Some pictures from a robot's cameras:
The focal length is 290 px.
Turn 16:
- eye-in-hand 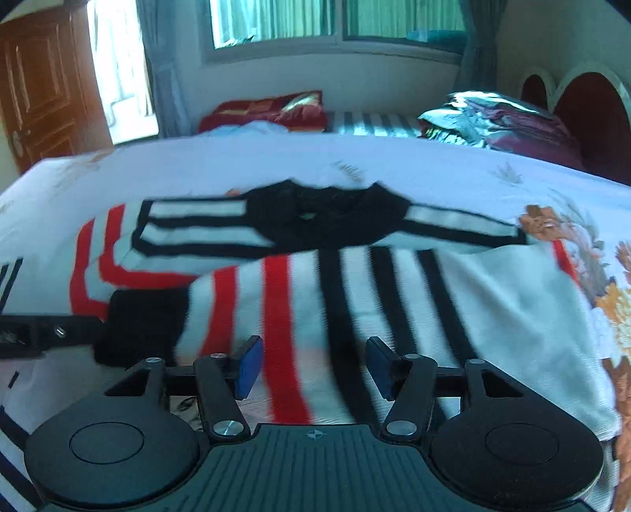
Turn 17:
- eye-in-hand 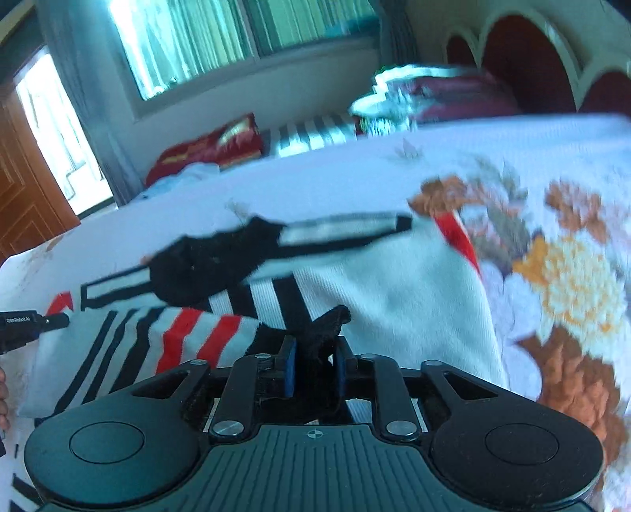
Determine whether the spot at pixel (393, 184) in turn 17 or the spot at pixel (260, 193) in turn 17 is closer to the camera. the spot at pixel (393, 184) in turn 17
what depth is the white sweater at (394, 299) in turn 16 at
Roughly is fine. around 0.19 m
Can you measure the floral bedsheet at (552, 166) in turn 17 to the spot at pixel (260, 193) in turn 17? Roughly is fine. around 0.40 m
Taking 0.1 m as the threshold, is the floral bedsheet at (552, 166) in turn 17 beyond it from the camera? yep
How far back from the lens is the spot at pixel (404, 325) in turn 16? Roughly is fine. around 0.18 m
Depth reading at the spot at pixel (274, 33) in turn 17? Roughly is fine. around 1.40 m
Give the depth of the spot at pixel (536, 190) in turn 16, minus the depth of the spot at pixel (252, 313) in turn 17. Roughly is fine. 0.08 m
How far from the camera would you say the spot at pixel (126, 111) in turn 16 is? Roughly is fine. around 2.84 m
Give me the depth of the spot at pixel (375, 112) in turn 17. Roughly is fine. around 0.98 m
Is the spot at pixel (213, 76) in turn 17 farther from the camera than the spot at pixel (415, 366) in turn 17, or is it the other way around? the spot at pixel (213, 76) in turn 17
